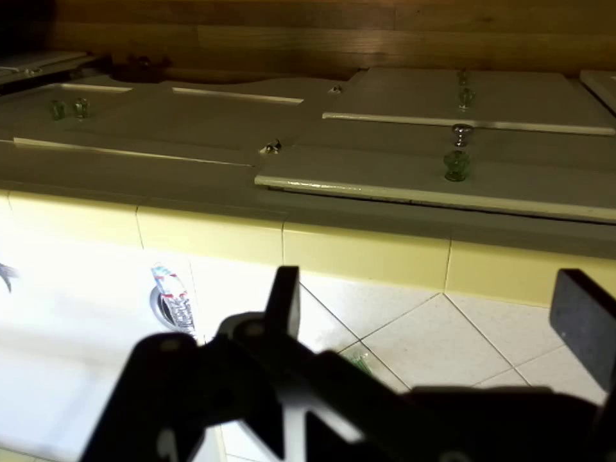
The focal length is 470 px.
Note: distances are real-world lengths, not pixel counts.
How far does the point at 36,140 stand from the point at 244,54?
0.637 meters

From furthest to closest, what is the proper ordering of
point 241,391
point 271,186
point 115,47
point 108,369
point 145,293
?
point 115,47 → point 108,369 → point 145,293 → point 271,186 → point 241,391

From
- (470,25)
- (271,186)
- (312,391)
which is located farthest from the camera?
(470,25)

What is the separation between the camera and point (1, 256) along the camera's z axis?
0.855m

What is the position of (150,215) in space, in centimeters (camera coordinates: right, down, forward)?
(-15.6, -1.6, 47.9)

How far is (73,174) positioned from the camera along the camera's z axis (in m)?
0.585

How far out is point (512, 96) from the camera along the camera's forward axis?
86.7 centimetres

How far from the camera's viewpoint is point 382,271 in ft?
1.430

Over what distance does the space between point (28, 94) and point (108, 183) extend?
594mm

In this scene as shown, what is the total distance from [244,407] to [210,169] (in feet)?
1.647

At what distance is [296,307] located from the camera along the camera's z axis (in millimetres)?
144

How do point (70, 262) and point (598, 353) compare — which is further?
point (70, 262)

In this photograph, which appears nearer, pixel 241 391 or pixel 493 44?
pixel 241 391

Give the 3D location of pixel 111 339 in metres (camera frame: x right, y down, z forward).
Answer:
(-0.359, 0.200, 0.886)

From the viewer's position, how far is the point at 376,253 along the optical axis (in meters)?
0.428

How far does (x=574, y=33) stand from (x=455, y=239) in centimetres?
83.3

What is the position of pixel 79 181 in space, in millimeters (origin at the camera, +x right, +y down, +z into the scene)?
(-261, -57, 559)

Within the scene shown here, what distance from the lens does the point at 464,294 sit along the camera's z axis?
0.422m

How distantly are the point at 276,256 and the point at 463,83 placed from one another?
68.2cm

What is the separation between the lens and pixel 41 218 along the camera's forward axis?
1.714 ft

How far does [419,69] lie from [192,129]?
603mm

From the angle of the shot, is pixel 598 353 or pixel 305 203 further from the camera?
pixel 305 203

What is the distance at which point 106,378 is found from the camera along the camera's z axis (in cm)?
94.6
